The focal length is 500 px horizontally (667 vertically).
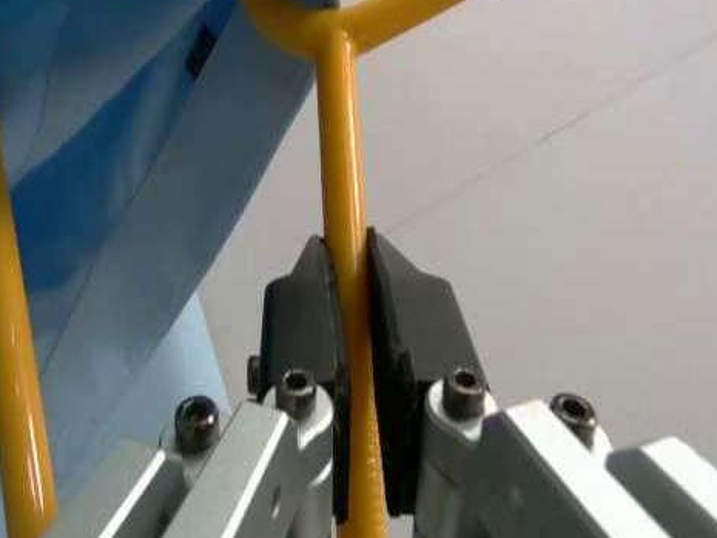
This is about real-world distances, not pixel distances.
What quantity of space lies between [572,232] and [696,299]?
0.500 ft

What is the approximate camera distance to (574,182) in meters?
0.711

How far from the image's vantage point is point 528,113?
0.742 meters

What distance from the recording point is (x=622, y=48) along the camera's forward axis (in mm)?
770

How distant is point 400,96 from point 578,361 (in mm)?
361

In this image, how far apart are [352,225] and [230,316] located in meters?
0.556

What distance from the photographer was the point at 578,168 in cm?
71.8

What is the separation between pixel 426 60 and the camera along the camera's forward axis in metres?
0.769

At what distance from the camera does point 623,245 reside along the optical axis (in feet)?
2.251

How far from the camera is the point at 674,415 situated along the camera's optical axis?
2.053 ft

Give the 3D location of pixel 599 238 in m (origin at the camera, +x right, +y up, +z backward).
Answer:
(0.308, 0.030, -0.689)

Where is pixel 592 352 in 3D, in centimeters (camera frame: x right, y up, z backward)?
(28.3, -7.6, -64.6)

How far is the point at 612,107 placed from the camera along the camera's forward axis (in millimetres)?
744

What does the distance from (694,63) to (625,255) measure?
0.829 ft

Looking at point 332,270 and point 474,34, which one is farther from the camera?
point 474,34

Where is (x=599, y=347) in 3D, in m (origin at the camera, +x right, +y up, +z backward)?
(0.291, -0.072, -0.648)

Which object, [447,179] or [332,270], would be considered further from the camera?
[447,179]

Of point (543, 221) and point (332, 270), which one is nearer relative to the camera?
point (332, 270)

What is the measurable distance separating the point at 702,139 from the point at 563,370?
12.57 inches

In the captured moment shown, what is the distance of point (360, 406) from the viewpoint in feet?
0.381

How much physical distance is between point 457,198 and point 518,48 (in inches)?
8.29
